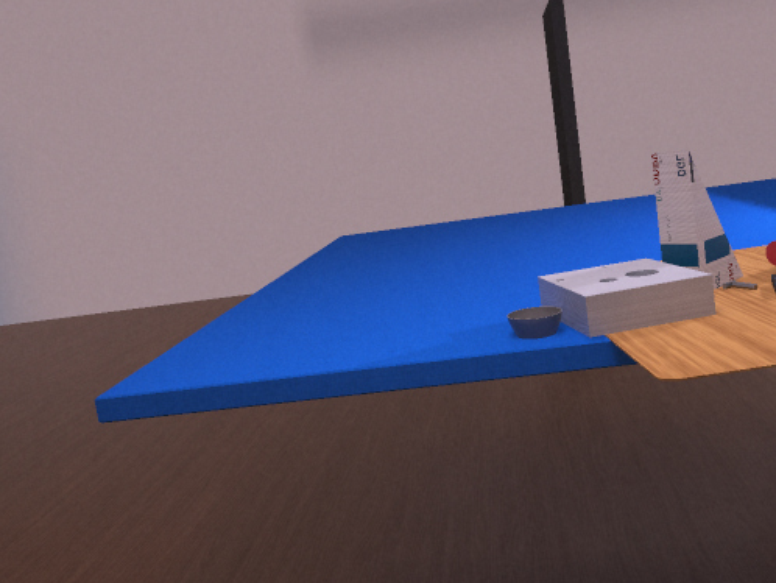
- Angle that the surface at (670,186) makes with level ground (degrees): 90°
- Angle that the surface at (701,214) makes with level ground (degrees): 89°
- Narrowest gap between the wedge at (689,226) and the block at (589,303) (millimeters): 9 mm
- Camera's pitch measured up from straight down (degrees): 81°
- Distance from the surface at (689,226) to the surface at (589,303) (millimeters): 193 mm
